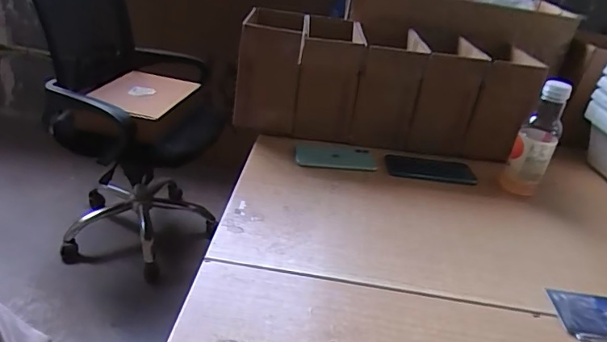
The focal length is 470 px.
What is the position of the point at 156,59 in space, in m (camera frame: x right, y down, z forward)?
(-0.535, -0.406, 1.705)

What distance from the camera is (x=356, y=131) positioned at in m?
0.891

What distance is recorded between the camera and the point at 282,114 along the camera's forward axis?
898mm

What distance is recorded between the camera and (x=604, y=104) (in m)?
0.900

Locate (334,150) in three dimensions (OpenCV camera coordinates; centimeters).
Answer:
(5.8, -3.8, 87.8)

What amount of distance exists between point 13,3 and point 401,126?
7.063 feet

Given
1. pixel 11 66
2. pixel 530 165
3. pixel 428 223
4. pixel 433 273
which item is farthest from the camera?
pixel 11 66

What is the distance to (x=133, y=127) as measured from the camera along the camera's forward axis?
1264 mm

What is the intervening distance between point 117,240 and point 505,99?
1.382 m

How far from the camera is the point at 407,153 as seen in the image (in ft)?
2.958

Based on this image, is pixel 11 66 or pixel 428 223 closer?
pixel 428 223

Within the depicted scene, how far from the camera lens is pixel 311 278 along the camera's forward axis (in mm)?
580

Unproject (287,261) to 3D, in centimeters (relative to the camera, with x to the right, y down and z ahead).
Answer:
(-2.0, 11.6, 60.1)

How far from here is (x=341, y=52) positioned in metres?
0.846

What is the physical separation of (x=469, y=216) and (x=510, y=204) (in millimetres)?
103

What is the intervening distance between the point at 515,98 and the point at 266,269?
1.864 feet

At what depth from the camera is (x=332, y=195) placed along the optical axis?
754mm

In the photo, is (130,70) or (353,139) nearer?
(353,139)

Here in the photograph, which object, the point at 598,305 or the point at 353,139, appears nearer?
the point at 598,305

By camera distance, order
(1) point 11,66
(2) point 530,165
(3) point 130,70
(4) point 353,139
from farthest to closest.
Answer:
(1) point 11,66 > (3) point 130,70 > (4) point 353,139 > (2) point 530,165

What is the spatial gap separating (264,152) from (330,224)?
24.4cm

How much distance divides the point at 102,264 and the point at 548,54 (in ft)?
4.769

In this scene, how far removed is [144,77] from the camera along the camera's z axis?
1.590 meters
